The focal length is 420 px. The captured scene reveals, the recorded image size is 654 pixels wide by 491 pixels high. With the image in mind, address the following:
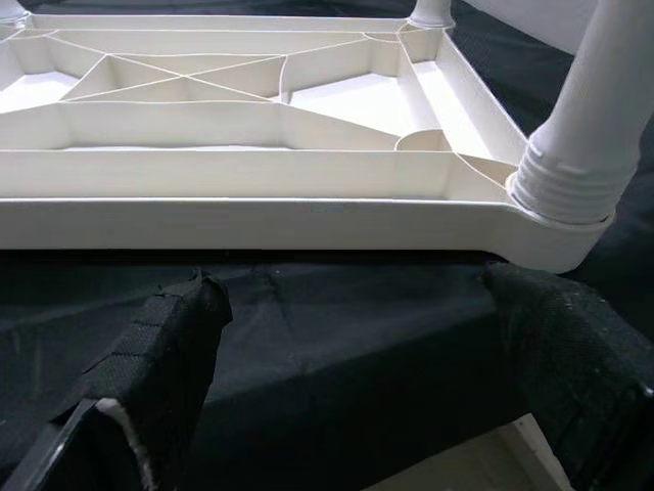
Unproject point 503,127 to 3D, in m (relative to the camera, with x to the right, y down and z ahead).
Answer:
(0.117, -0.080, 0.280)

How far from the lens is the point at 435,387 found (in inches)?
7.69

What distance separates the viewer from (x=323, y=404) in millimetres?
177

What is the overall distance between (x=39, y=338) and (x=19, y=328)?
1.2 centimetres

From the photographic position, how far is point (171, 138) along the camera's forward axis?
0.30 meters

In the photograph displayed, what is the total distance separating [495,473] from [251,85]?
776 mm

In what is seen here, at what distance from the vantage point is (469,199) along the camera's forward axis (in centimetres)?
23.4

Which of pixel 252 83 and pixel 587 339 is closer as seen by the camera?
pixel 587 339

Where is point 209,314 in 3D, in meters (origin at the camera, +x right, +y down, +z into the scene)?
(-0.026, 0.015, 0.089)

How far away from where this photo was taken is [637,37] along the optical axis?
0.16 m

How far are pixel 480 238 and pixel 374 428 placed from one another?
0.356 feet

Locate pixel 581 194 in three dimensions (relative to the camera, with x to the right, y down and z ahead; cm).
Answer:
(11.5, -2.3, 18.9)

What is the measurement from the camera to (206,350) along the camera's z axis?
85 mm

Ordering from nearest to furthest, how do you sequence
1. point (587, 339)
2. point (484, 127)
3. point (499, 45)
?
point (587, 339)
point (484, 127)
point (499, 45)

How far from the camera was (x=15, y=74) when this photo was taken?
0.38m

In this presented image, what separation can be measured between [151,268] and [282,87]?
0.20m

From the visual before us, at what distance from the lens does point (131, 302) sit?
0.20 meters

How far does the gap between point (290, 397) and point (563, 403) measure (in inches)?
4.89

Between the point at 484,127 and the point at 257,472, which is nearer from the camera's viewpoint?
the point at 257,472

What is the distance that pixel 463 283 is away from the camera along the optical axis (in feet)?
0.71

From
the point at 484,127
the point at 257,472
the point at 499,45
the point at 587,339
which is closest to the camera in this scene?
the point at 587,339

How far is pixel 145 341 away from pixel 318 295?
5.85 inches

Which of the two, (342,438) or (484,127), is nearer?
(342,438)
